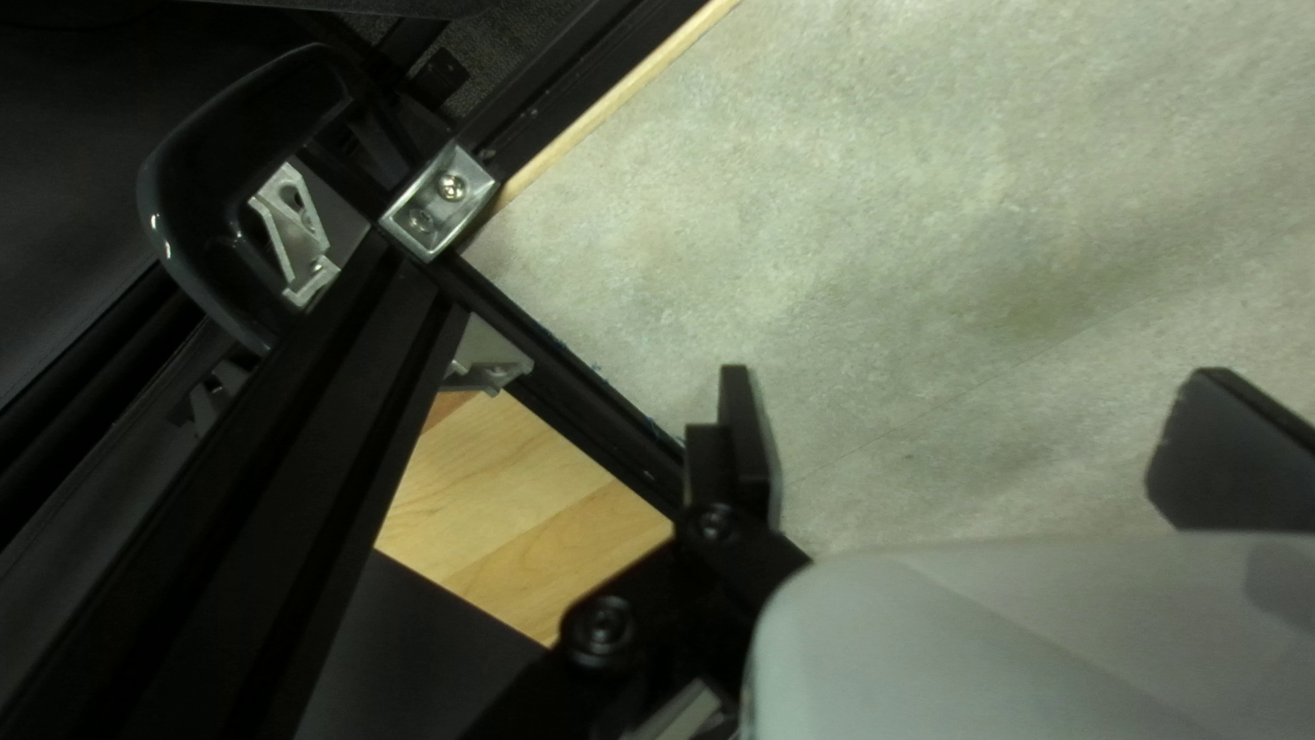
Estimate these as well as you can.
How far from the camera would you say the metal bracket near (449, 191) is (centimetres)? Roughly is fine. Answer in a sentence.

The metal bracket near (449, 191) lies at roughly 23 centimetres from the camera.

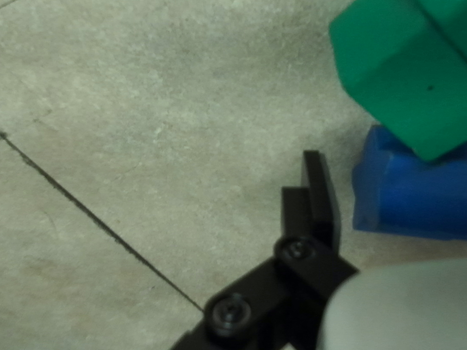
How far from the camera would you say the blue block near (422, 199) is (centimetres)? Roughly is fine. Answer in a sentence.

The blue block near (422, 199) lies at roughly 16 centimetres from the camera.

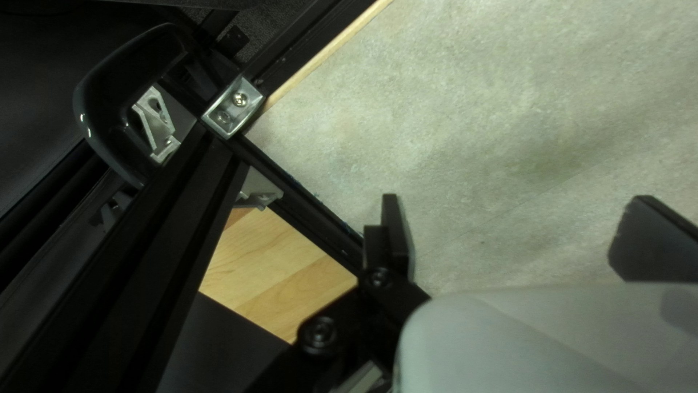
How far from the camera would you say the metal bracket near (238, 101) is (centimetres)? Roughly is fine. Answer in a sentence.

The metal bracket near (238, 101) lies at roughly 23 centimetres from the camera.

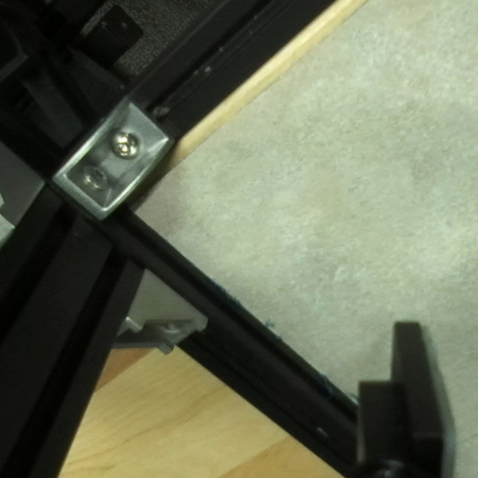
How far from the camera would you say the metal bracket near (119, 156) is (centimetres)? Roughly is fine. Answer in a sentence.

The metal bracket near (119, 156) lies at roughly 23 centimetres from the camera.

